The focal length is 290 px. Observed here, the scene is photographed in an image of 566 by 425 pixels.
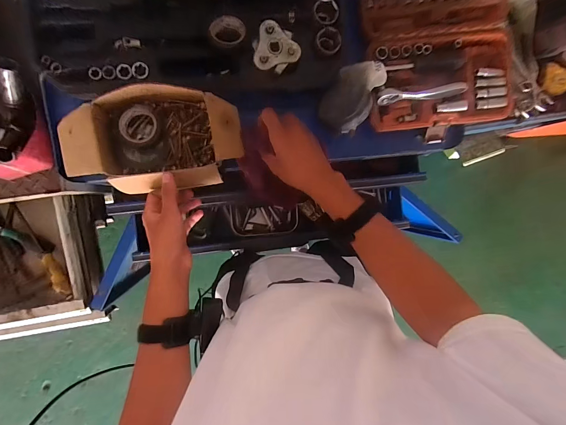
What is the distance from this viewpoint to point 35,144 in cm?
52.8

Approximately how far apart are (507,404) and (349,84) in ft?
1.400

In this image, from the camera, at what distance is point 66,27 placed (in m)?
0.414

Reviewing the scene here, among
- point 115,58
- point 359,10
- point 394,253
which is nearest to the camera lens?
point 394,253

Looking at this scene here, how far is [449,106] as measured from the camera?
0.492 metres

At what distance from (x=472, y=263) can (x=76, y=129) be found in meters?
2.105

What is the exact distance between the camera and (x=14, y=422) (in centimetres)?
138.5

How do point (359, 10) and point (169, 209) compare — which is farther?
point (359, 10)

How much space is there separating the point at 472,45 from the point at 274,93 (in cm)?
35.2

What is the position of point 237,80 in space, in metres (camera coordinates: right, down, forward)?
(-0.072, -0.209, 0.460)

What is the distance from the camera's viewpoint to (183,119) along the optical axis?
1.484 feet

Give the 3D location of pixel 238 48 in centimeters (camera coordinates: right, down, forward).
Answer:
(-6.8, -24.7, 43.8)

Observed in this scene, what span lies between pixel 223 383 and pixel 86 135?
14.32 inches

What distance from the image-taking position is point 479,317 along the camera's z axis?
0.295m

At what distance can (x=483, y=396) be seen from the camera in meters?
0.223

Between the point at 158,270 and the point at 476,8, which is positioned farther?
the point at 476,8

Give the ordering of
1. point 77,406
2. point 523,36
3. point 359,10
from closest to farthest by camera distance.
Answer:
1. point 359,10
2. point 523,36
3. point 77,406

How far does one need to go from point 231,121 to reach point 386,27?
0.312 m

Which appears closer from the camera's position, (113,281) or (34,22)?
(34,22)

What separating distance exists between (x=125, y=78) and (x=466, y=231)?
197.1 cm

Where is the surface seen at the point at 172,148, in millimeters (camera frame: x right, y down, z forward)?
(-167, -96, 436)

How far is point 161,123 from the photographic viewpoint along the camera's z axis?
0.437 metres

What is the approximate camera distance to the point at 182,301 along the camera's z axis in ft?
1.282
